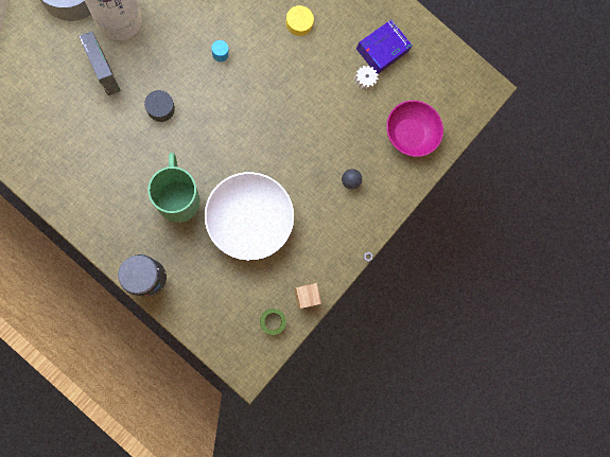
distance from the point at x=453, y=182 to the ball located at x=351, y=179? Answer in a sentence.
In the real scene, the point at x=453, y=182 and the ball located at x=351, y=179 are separated by 93.4 cm, point to point.
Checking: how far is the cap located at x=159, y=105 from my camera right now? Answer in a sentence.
The estimated depth of the cap located at x=159, y=105 from the camera is 100.1 cm.
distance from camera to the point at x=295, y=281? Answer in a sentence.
The distance between the camera and the point at x=295, y=281 comes out to 101.5 cm.
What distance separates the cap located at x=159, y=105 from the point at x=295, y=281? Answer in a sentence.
In the real scene, the cap located at x=159, y=105 and the point at x=295, y=281 are separated by 41.7 cm, point to point.
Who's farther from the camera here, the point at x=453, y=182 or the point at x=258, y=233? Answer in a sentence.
Looking at the point at x=453, y=182 and the point at x=258, y=233, the one further back is the point at x=453, y=182.
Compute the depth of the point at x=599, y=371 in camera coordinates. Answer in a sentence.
Measured from the camera, the point at x=599, y=371 is 182.0 cm away.
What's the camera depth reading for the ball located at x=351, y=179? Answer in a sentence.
Measured from the camera, the ball located at x=351, y=179 is 101.7 cm away.
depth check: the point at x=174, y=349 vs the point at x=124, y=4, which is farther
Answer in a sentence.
Between the point at x=174, y=349 and the point at x=124, y=4, the object deeper in the scene is the point at x=174, y=349.
